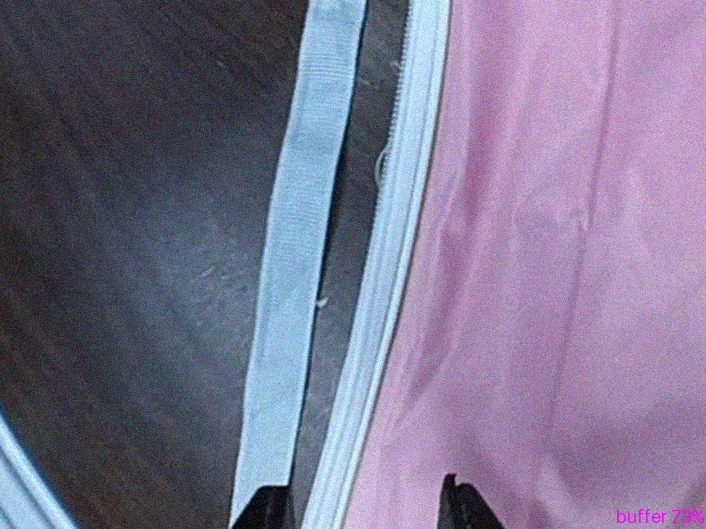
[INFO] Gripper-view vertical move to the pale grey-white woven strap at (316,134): Up
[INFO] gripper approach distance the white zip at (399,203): 8.8 centimeters
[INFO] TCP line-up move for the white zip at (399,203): Right by 1.1 centimeters, up by 2.5 centimeters
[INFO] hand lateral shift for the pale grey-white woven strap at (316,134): Left by 1.4 centimeters
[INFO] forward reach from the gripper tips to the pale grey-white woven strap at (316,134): 10.5 centimeters
